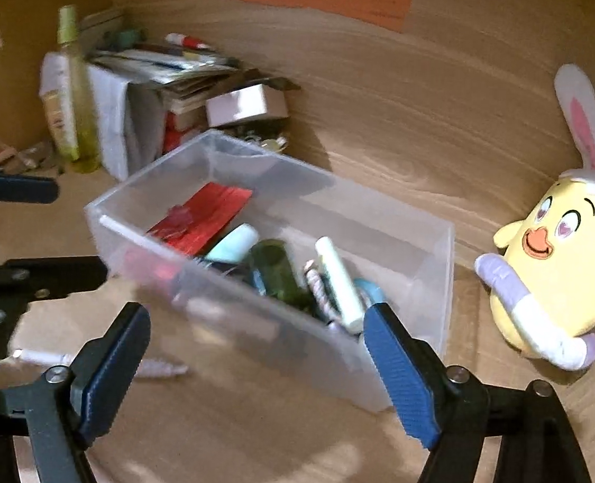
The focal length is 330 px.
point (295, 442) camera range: 188 mm.
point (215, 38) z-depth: 363 mm.
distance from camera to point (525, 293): 214 mm.
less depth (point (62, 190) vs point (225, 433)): Point (225, 433).
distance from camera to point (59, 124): 322 mm.
